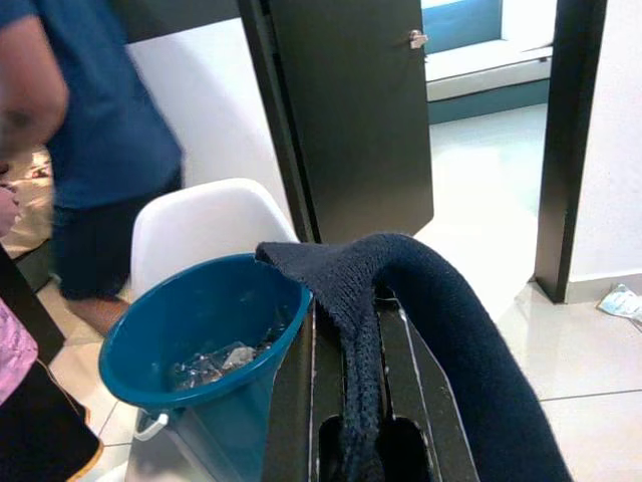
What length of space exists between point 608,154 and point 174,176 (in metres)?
1.162

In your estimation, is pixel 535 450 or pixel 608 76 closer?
pixel 535 450

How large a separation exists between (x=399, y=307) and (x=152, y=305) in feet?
2.237

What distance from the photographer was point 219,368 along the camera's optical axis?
692mm

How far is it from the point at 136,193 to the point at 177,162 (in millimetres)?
149

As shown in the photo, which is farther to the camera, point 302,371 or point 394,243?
point 394,243

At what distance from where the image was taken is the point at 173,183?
1.041m

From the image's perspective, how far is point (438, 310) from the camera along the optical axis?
104 millimetres

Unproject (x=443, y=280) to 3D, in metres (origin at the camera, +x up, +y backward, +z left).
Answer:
(-0.011, -0.103, -0.030)

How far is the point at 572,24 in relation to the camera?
3.372ft

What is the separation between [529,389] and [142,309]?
0.670m

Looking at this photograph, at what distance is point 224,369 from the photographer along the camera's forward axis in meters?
0.683

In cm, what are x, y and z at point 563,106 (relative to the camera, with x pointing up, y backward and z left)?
(36.9, -113.7, -67.6)

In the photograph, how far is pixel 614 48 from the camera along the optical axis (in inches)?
38.62

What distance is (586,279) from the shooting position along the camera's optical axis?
4.278 ft

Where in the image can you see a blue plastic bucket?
(201, 332)

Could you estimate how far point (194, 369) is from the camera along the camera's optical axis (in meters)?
0.694

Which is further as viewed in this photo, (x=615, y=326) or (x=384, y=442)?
(x=615, y=326)
